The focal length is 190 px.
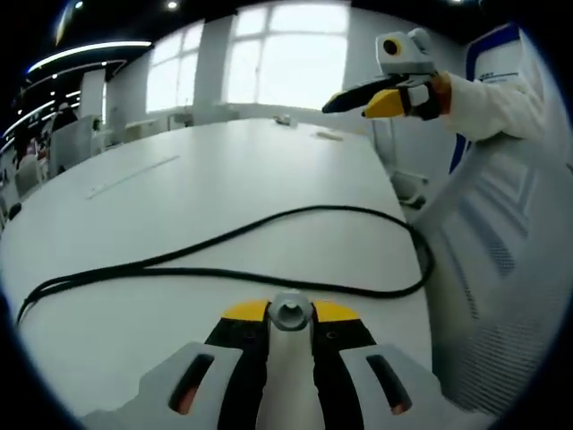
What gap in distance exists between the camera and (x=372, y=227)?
0.255 metres

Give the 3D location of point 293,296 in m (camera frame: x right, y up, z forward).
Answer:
(0.002, -0.042, 0.092)

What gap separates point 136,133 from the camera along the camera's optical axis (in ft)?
6.644

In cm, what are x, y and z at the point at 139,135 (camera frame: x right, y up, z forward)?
(-237.3, 127.1, 209.3)

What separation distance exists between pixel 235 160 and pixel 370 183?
1.100ft

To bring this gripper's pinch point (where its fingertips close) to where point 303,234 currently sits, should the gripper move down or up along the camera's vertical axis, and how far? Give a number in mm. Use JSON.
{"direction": "up", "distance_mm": 37}

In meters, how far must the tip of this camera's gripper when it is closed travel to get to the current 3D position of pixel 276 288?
0.042

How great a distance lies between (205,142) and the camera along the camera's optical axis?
617mm

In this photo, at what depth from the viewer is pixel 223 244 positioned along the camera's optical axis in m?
0.193

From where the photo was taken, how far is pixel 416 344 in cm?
10.7

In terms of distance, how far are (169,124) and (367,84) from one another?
11.050 feet

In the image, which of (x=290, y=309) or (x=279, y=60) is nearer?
(x=290, y=309)

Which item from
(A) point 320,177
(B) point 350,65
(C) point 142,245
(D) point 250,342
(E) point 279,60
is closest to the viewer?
(D) point 250,342

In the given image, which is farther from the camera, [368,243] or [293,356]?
[368,243]

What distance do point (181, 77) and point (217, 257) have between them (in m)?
3.739

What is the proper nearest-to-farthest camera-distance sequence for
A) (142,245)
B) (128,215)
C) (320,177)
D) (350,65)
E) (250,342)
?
(250,342)
(142,245)
(128,215)
(320,177)
(350,65)

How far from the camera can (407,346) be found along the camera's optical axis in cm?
10.7

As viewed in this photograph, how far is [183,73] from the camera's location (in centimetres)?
221.5

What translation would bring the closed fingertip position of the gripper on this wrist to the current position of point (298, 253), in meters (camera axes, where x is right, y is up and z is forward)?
(0.006, 0.019, 0.080)

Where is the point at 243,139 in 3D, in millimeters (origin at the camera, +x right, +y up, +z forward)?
(-184, 312, 711)

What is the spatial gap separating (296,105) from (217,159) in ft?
6.982

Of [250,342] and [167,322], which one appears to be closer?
[250,342]

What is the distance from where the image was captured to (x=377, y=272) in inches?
7.11

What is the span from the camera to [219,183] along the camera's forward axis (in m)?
0.323

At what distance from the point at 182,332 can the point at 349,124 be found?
2405 millimetres

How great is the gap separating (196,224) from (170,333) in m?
0.140

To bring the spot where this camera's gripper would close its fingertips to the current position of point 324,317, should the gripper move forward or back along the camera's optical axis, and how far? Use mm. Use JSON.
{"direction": "back", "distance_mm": 34}
